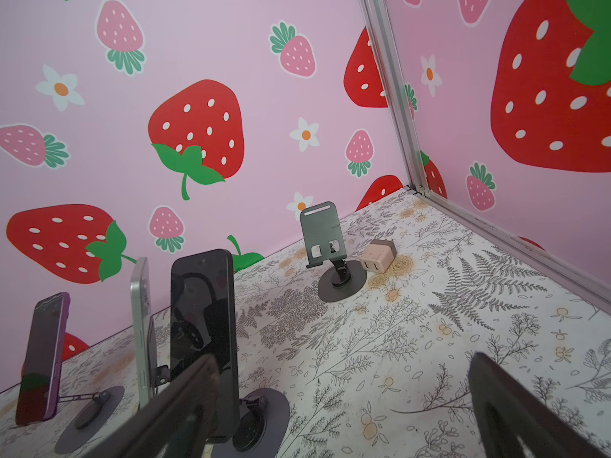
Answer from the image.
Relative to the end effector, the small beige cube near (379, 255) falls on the right.
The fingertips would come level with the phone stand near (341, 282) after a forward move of 0.252 m.
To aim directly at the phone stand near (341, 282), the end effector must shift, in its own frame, down.
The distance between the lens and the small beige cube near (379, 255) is 0.380 m.
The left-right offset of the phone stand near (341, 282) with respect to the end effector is 0.001 m right.
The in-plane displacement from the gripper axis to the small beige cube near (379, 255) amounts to 0.057 m right and 0.123 m down.
